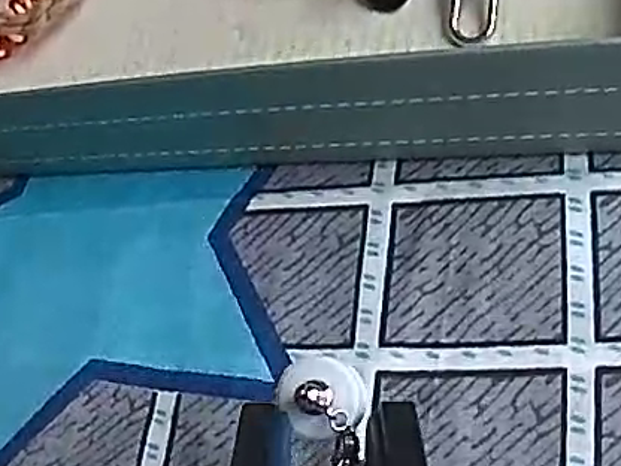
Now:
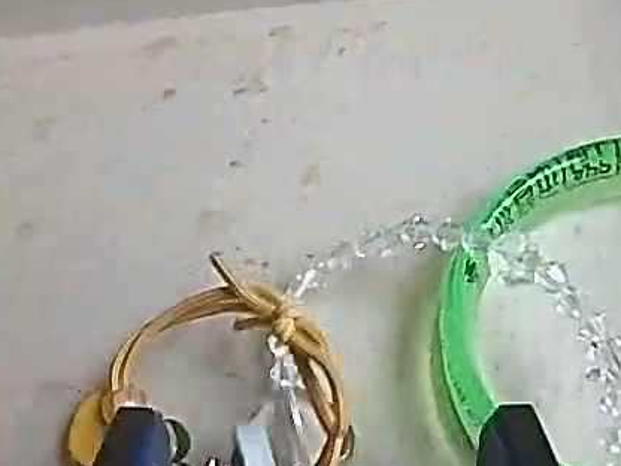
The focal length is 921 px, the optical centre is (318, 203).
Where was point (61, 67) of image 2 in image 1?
out of view
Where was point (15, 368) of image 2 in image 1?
out of view
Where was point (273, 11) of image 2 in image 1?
out of view
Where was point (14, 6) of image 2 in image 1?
out of view
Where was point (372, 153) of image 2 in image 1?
out of view
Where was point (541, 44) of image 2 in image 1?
out of view
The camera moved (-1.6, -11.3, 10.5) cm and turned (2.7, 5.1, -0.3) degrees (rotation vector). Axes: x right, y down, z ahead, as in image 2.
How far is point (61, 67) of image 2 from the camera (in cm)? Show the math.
In image 1: out of view, so can't triangulate
Depth ≈ 23.8 cm
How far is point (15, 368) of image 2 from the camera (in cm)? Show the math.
In image 1: out of view, so can't triangulate
Depth ≈ 18.3 cm
